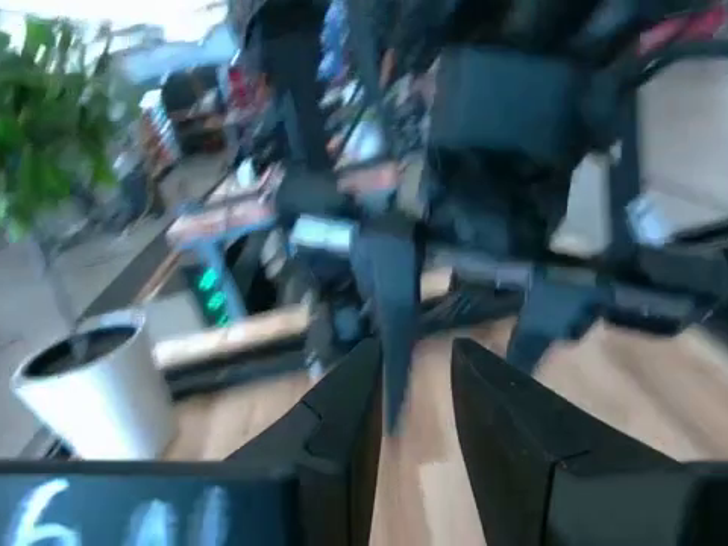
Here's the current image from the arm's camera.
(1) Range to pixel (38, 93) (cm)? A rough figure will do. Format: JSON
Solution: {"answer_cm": 42}
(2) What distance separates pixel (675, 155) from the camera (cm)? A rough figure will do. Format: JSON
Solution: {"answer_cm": 344}
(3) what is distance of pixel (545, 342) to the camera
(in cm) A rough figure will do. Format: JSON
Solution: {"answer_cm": 19}
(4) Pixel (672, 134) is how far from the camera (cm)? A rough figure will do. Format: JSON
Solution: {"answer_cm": 358}
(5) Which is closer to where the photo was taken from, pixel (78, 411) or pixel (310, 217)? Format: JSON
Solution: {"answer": "pixel (310, 217)"}
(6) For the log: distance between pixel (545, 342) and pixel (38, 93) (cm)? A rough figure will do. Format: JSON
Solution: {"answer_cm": 46}
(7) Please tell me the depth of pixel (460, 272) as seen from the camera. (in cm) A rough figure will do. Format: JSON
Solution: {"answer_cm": 22}
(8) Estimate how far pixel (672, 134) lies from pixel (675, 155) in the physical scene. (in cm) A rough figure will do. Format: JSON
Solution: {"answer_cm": 25}
